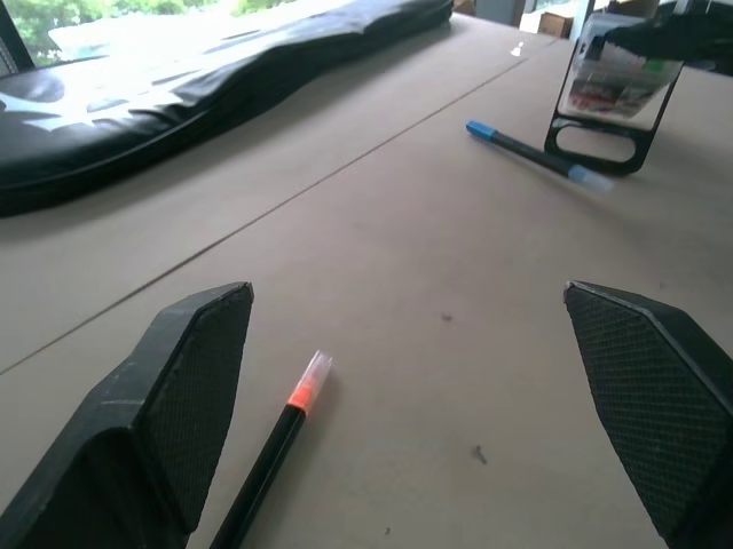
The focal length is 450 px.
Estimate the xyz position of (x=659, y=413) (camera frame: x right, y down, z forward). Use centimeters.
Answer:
(4.5, 2.1, 7.0)

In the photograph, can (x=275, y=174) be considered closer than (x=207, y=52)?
Yes

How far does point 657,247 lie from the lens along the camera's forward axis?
293mm

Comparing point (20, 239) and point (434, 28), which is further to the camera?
point (434, 28)

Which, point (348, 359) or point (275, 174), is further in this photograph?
point (275, 174)

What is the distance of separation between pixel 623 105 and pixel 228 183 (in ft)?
1.00

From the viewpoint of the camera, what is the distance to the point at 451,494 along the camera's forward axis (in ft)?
0.59

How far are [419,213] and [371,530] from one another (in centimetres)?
20.7

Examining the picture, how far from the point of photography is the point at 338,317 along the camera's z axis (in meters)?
0.25

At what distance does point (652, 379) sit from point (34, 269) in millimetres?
320

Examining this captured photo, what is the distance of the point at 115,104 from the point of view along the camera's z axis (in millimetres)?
347

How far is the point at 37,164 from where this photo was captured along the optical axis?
29.9cm

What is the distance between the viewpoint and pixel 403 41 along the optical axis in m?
0.56

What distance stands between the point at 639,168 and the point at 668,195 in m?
0.03

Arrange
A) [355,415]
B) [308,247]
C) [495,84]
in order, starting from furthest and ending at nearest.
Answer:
[495,84] > [308,247] > [355,415]

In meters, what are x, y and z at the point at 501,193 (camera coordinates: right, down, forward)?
(0.100, -0.063, 0.338)

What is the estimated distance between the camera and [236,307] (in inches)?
3.58

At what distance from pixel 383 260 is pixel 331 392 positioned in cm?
9.8

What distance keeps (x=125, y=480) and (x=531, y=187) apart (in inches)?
13.38

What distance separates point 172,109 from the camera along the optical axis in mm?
345

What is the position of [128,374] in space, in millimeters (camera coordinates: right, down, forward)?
(-34, 14, 63)

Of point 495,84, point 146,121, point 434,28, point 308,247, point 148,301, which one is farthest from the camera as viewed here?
point 434,28

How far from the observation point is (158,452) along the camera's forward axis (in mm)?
60
